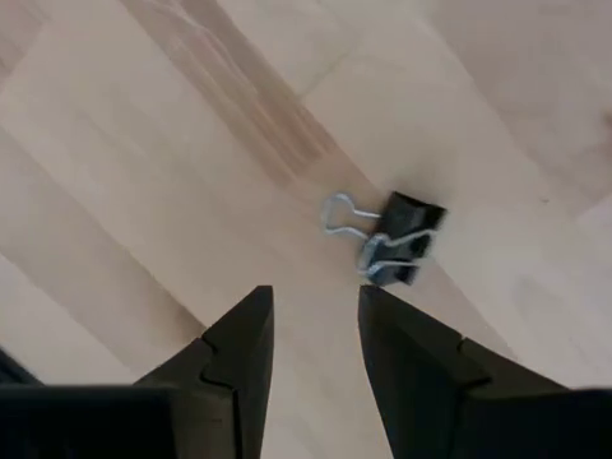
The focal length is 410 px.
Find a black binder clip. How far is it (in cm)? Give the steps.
Pixel: (409, 218)
Endpoints: (321, 217), (426, 252)
Size in pixels = √((426 - 321)² + (252 - 217)²) = 111 px
True size ≈ 4.1 cm
Distance = focal length · true size / size in pixels = 410 · 4.1 / 111 = 15.1 cm
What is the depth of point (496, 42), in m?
0.131
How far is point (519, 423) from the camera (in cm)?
4.4
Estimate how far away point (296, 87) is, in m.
0.143
